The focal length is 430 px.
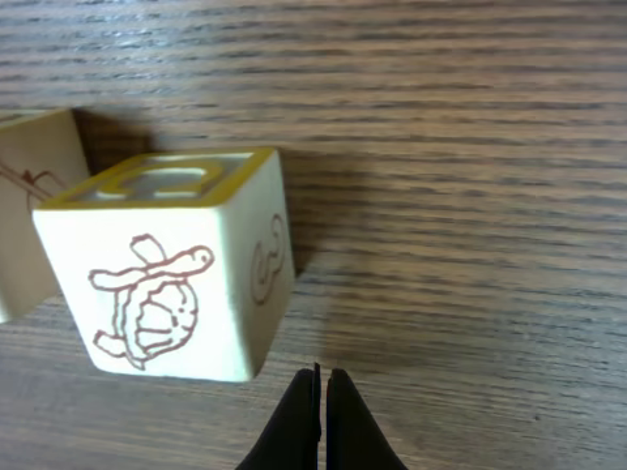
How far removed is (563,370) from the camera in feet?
0.292

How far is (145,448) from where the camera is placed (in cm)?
13.0

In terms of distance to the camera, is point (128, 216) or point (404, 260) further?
point (404, 260)

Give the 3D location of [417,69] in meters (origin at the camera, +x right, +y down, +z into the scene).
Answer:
(0.017, -0.027, 0.069)

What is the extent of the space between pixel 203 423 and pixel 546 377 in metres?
0.090

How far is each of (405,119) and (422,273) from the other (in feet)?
0.102

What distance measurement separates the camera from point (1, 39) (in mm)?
80

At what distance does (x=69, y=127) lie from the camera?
0.270ft

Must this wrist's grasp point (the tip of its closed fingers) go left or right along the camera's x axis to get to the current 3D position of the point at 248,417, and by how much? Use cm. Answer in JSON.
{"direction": "left", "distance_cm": 1.9}

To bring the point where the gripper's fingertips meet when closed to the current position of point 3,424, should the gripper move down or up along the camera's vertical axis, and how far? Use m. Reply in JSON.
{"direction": "down", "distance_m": 0.028}

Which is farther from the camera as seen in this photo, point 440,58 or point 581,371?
point 581,371

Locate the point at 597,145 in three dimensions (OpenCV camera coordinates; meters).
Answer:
(0.047, -0.015, 0.068)

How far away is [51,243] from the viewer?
0.061 metres

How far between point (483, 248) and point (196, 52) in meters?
0.064

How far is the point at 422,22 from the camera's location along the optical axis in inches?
2.58

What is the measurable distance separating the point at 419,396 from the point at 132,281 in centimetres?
7.2

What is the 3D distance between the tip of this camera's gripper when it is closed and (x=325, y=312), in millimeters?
17

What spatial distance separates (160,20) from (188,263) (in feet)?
0.145

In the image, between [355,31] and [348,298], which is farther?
[348,298]

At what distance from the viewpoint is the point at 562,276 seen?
8.0 centimetres

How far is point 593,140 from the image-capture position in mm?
68

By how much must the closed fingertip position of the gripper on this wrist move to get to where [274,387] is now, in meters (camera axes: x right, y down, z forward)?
(-0.012, 0.004, 0.013)

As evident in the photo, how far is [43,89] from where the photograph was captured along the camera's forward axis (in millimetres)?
83

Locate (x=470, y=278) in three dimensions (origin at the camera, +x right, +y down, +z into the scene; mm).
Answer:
(31, 9, 84)

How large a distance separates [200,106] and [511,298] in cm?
7.1
